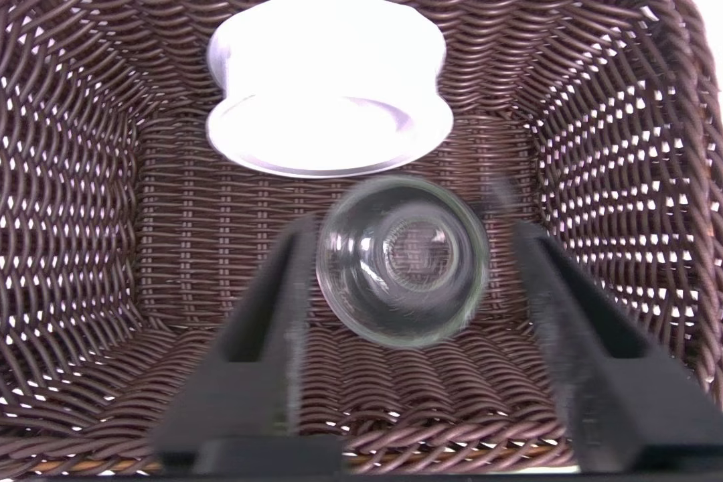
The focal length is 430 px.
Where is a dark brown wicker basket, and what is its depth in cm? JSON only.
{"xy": [115, 228], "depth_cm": 22.7}
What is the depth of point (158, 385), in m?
0.179
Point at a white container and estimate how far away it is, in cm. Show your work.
Location: (333, 111)
Edge pixels: (223, 89), (436, 89)
Apparent size = 436 - 223 = 213 px
Real size ≈ 8.5 cm
Distance from the camera = focal length × real size / apparent size = 430 × 8.5 / 213 = 17.2 cm
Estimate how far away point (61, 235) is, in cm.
19.5
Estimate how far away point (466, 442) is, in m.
0.156
